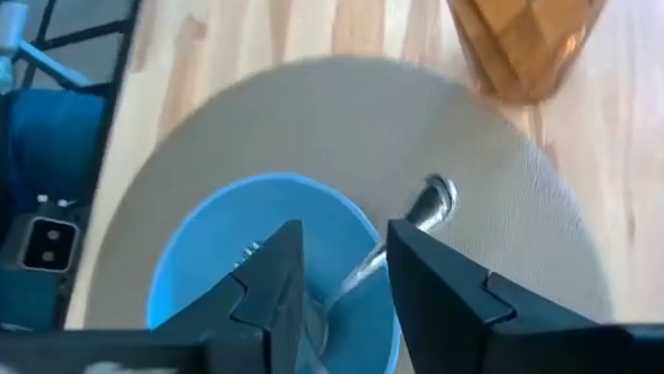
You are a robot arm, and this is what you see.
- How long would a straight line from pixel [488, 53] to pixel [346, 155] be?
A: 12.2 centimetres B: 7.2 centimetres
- A
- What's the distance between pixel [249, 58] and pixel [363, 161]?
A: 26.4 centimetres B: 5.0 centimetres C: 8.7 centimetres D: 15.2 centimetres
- D
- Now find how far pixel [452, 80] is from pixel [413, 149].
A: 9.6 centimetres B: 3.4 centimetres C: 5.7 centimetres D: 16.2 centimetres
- C
